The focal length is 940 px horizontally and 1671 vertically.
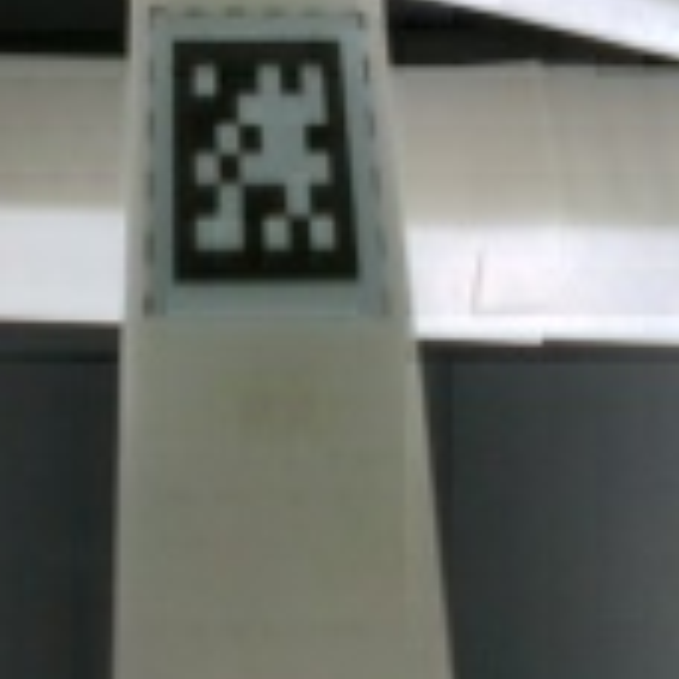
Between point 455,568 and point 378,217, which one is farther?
point 455,568

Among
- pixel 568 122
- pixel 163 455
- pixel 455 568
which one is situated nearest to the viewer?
pixel 163 455

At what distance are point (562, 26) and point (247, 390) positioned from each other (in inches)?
5.04

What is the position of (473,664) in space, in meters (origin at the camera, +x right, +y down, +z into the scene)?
(0.045, 0.062, 0.330)

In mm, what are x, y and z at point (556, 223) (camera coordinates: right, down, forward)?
(46, -14, 207)

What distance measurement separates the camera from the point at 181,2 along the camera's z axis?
0.112 m

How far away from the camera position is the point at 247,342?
9.8cm

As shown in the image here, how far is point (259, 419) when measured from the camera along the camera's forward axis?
9.5 cm

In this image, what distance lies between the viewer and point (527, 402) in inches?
10.77

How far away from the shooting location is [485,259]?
0.685 feet

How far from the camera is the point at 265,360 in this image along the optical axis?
0.097m

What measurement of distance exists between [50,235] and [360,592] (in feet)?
0.428

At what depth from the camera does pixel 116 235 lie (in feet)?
0.662

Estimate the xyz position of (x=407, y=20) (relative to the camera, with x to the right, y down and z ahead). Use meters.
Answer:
(0.015, -0.041, 0.217)

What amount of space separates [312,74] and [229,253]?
1.8 cm

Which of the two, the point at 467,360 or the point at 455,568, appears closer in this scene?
the point at 467,360

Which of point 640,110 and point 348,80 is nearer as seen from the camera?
point 348,80

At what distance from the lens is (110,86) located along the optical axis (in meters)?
0.212

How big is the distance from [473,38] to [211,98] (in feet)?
0.405

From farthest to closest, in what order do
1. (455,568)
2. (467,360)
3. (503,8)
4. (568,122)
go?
(455,568), (467,360), (568,122), (503,8)

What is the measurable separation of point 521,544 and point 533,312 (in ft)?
0.316

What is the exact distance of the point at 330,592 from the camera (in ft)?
0.295
